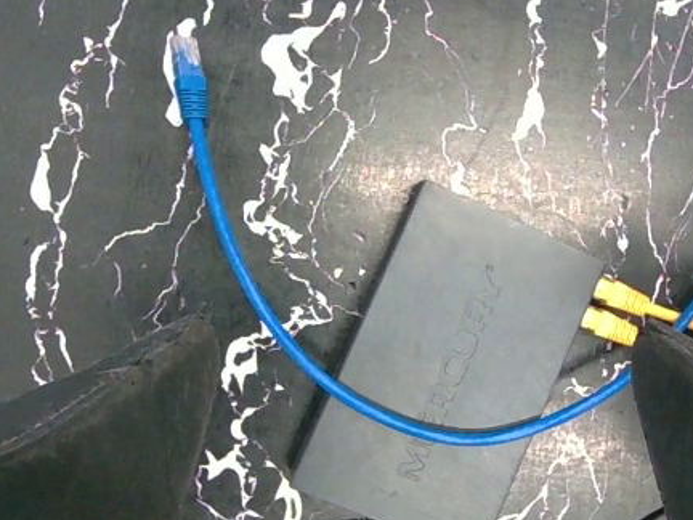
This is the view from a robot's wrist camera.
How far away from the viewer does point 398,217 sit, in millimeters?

Depth: 352 mm.

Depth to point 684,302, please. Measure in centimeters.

Depth: 35.7 cm.

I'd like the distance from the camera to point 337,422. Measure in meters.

0.327 m, roughly.

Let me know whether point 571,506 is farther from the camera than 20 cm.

yes

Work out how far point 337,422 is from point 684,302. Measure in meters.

About 0.196 m.

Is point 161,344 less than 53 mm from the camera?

no

